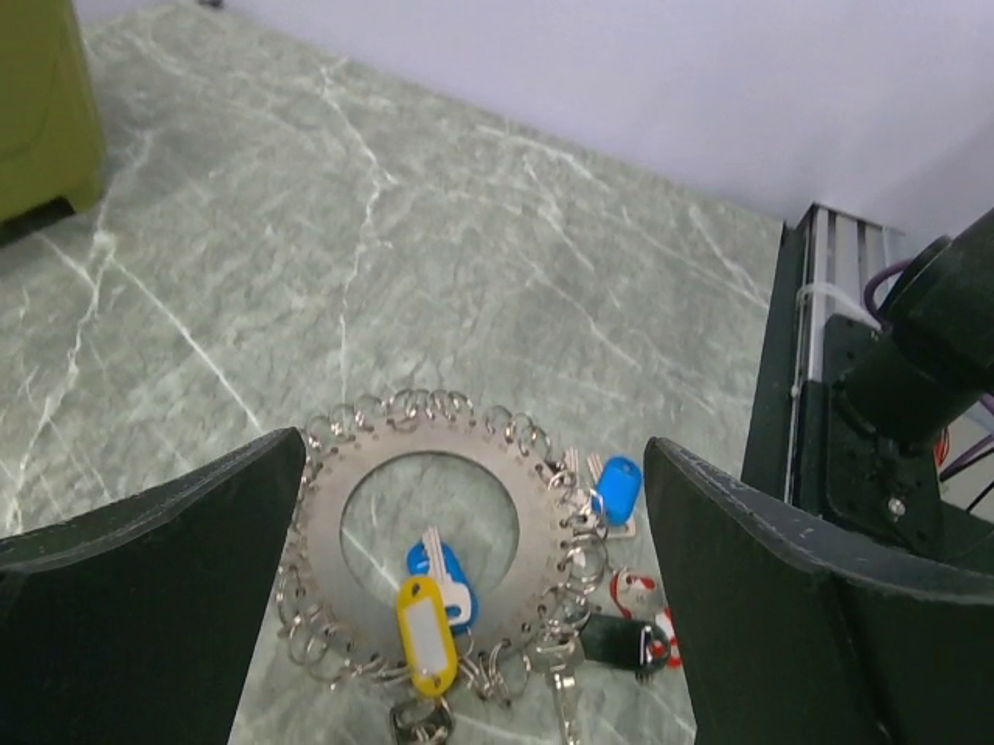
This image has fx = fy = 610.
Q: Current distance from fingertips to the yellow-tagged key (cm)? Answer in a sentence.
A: Measured from the fingertips, the yellow-tagged key is 13.8 cm away.
